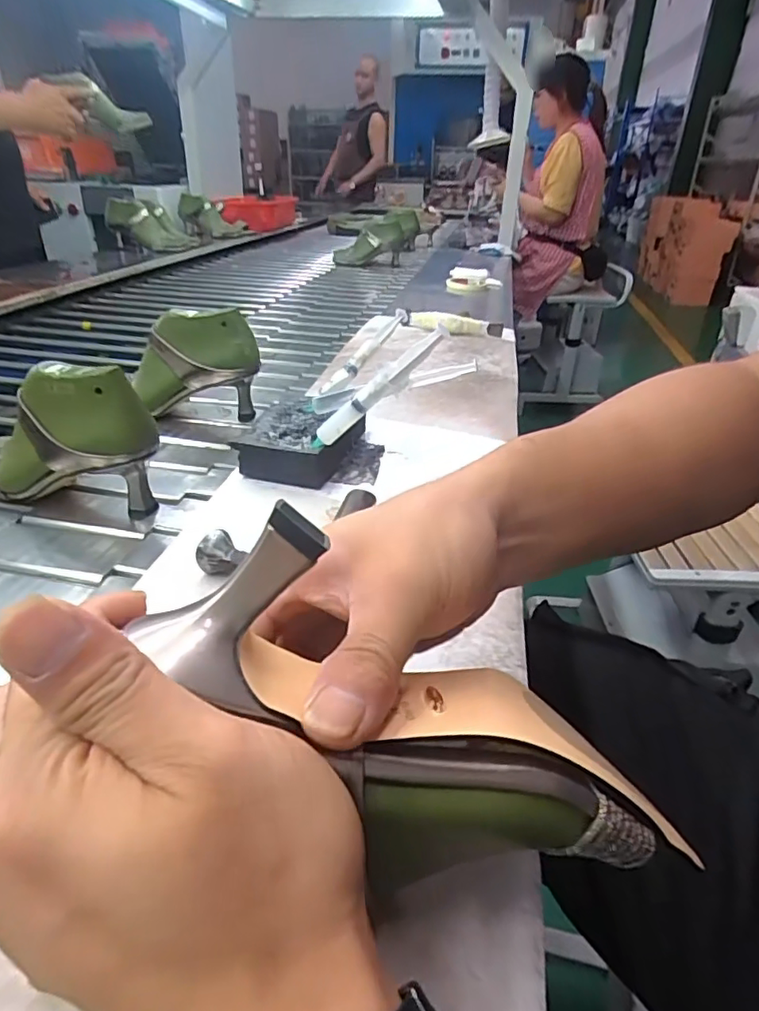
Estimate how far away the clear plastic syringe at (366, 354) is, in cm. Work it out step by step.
Opposite edges: (406, 311), (325, 394)
Physical span ≈ 11.8 cm
Span in pixels = √((406 − 325)² + (394 − 311)²) = 116 px
Focal length ≈ 570 px
Depth = focal length × physical span ÷ span in pixels = 570 × 11.8 ÷ 116 = 58.0 cm
